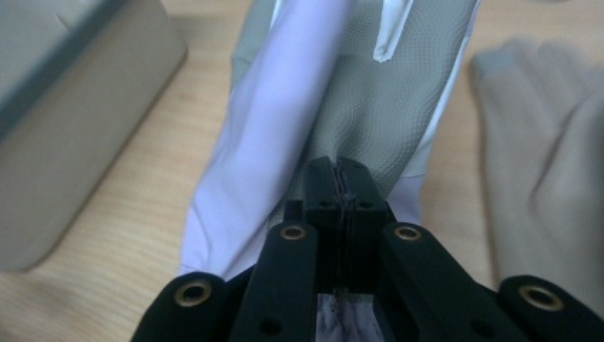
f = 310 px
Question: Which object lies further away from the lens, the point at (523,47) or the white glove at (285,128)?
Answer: The point at (523,47).

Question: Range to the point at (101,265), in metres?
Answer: 0.211 metres.

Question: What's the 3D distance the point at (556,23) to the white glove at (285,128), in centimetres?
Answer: 24.2 centimetres.

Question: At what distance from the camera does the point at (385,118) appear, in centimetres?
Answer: 10.9 centimetres.

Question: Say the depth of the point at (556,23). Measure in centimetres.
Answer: 22.1 centimetres.

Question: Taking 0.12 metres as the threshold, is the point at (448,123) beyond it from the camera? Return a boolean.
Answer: True

